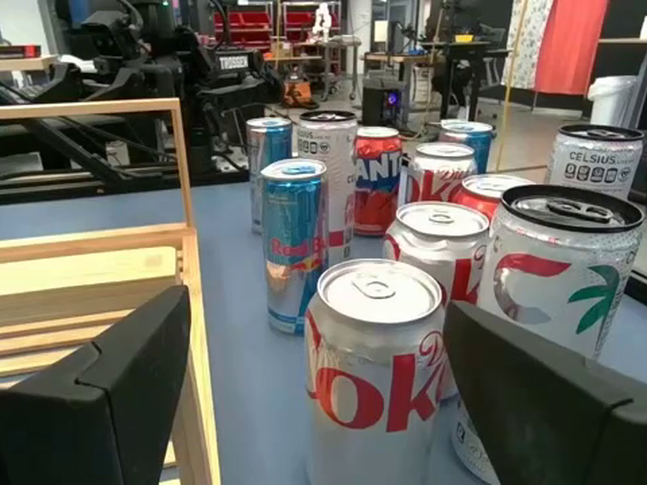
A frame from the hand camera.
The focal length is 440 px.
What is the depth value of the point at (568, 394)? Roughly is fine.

I'd say 7cm.

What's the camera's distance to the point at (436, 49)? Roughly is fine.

I'd say 390cm.

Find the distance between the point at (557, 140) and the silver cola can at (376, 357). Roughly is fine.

25cm

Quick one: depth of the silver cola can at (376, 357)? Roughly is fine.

17cm from the camera.

